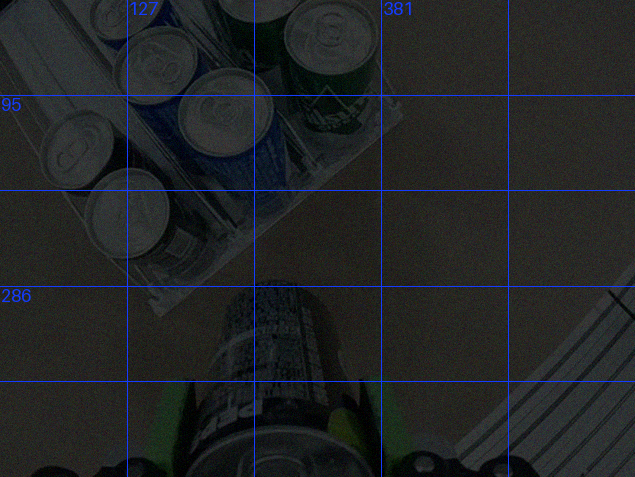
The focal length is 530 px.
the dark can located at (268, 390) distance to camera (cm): 12.4
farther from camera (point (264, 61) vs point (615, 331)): point (615, 331)
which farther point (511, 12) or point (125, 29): point (511, 12)
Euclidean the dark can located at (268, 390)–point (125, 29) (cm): 25.2
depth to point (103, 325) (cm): 39.4
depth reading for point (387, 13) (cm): 43.2
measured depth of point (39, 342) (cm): 39.3
